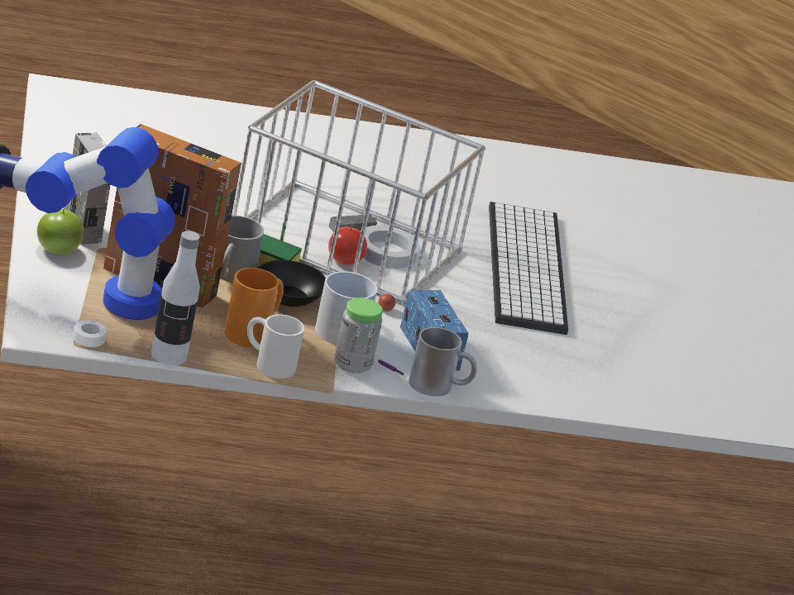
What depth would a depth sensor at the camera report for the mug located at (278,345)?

4.80 m

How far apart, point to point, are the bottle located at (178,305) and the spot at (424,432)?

1.67 m

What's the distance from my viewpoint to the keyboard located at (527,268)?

5.29 m

